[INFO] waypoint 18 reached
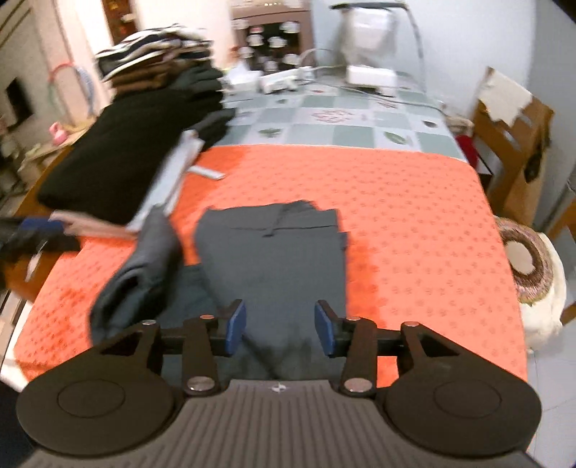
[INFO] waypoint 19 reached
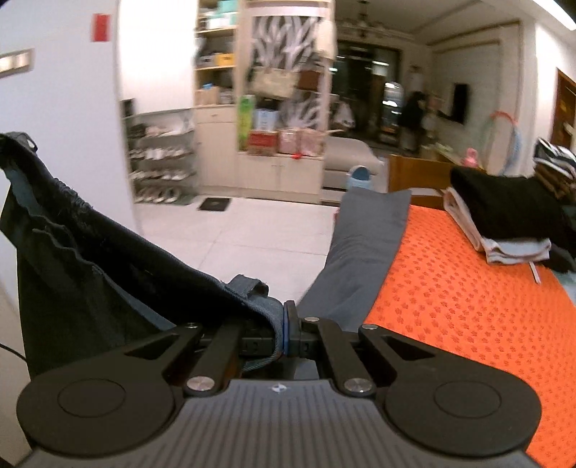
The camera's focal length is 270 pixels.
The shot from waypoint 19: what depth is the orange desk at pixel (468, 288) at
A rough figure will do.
About 446 mm.

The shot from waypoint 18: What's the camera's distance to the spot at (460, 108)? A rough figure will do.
943 mm.

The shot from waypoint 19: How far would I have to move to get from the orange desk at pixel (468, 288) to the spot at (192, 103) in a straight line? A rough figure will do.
It comes to 2585 mm.

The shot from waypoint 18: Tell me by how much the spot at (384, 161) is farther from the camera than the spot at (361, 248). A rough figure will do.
Around 118 mm, I think.

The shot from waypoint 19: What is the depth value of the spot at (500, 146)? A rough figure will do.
2283 mm or so.

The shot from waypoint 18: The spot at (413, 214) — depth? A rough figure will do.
The depth is 373 mm.

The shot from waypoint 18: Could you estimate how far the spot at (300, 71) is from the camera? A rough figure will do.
755 mm, roughly.

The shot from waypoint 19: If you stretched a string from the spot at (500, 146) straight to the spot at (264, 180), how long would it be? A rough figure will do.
Somewhere around 2885 mm.

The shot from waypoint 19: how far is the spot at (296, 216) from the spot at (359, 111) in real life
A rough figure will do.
Roughly 3152 mm.

